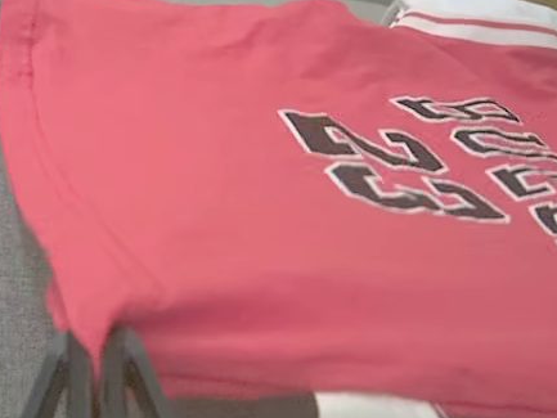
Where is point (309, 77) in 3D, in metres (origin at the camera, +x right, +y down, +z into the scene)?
(0.014, -0.070, 0.369)

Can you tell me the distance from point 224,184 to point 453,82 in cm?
21.6

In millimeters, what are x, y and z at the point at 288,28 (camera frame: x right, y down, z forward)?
(3, -101, 385)

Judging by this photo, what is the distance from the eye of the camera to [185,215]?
21.6 centimetres

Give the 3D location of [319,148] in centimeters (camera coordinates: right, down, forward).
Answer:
(1.7, -2.6, 30.5)

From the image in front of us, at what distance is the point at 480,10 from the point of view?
0.459 metres

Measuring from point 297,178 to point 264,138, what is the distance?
0.031m

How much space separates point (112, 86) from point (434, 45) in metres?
0.226

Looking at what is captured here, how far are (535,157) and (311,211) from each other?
0.573ft

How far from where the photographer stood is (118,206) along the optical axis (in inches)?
8.21

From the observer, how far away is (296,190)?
26.2cm

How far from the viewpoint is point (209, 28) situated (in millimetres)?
365

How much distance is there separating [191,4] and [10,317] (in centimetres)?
27.4

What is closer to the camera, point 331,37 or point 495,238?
point 495,238

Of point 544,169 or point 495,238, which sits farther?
point 544,169

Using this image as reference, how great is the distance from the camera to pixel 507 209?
0.319m

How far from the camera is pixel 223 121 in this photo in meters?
0.293

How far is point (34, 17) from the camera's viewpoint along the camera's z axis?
29.5cm

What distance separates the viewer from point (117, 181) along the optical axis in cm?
22.4

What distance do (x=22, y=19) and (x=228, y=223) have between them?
0.156 meters
